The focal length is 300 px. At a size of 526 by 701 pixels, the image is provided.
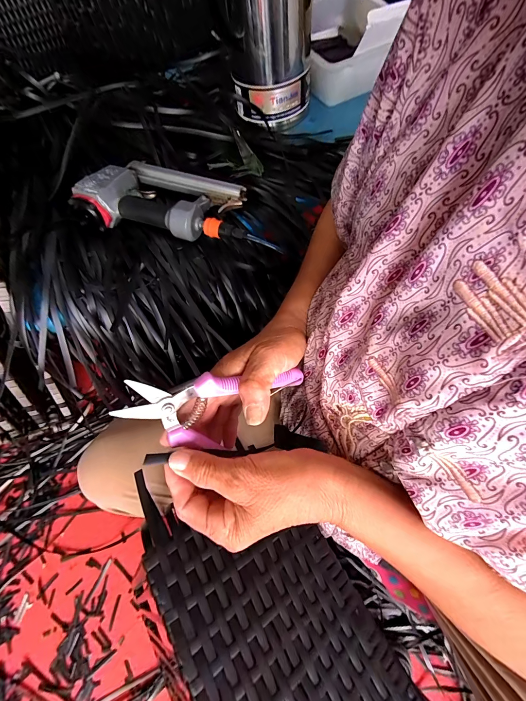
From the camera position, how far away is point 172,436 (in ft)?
0.789

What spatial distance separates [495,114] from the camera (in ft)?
0.462

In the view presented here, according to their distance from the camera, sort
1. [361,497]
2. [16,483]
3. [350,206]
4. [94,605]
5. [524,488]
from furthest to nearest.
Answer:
[16,483] > [94,605] > [350,206] > [361,497] > [524,488]

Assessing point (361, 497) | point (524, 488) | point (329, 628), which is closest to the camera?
point (524, 488)

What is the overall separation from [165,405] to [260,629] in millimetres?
250

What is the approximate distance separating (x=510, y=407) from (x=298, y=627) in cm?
31.0

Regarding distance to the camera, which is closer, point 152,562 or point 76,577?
point 152,562

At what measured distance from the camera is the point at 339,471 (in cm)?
22.0

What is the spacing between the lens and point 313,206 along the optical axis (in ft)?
1.671

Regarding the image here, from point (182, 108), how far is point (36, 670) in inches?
50.73

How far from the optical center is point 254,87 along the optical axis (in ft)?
1.780

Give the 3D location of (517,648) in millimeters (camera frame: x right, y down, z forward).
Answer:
(164, 193, 192)

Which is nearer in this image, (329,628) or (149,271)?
(329,628)

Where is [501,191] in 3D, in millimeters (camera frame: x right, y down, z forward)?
(104, -69, 129)

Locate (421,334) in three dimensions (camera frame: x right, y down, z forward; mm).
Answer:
(92, -9, 171)

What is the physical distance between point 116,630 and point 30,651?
20.6 cm

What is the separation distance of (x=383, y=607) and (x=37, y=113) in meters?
1.229

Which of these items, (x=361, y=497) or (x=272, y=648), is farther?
(x=272, y=648)

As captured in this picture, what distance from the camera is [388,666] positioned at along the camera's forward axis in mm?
305

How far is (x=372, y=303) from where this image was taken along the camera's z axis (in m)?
0.213

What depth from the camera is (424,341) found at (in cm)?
16.9

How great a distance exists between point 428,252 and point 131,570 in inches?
36.39

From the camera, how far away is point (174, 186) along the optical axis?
0.514 m
